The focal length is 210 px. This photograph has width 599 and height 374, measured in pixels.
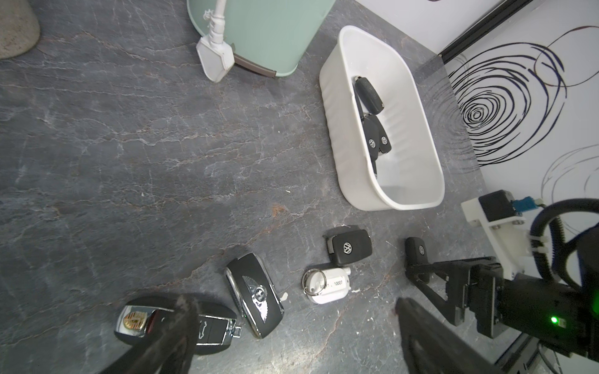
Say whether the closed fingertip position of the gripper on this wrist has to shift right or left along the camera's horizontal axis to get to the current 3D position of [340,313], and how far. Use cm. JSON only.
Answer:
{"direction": "right", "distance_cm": 4.9}

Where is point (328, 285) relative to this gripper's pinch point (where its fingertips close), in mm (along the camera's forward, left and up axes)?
(128, -34, -46)

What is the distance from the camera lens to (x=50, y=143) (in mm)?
152

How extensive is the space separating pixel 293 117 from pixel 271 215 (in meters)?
0.13

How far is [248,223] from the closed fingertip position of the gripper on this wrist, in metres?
0.13

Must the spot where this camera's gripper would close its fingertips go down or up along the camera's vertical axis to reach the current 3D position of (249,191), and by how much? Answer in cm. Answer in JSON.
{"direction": "up", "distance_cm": 4.8}

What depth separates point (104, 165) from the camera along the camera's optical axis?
0.17 metres

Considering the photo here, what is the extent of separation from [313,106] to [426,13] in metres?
0.53

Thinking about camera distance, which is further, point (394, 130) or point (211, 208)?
point (394, 130)

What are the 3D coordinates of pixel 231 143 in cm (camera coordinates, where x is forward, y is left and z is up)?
(22.4, 7.0, 4.5)

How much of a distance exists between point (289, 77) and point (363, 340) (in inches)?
12.89

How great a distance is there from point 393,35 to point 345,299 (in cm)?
58.3

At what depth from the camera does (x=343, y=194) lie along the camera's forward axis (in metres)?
0.28

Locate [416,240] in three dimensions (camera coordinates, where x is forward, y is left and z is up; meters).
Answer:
(0.320, -0.182, -0.074)

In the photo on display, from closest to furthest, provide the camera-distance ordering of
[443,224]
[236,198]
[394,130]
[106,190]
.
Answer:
[106,190]
[236,198]
[394,130]
[443,224]

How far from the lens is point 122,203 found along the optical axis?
0.539ft

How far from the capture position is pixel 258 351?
185 millimetres

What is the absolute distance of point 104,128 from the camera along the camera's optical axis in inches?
6.74

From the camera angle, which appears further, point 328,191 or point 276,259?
point 328,191

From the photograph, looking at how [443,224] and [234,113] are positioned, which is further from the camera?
[443,224]

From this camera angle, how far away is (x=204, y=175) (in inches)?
7.92

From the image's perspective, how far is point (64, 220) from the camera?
0.15 meters

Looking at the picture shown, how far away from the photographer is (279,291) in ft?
0.68

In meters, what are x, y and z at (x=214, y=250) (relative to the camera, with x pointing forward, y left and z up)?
(0.189, 0.075, -0.052)

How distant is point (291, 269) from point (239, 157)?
12.4 cm

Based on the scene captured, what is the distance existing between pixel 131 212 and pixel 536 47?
0.91 meters

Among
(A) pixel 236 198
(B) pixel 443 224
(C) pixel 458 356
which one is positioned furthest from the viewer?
(B) pixel 443 224
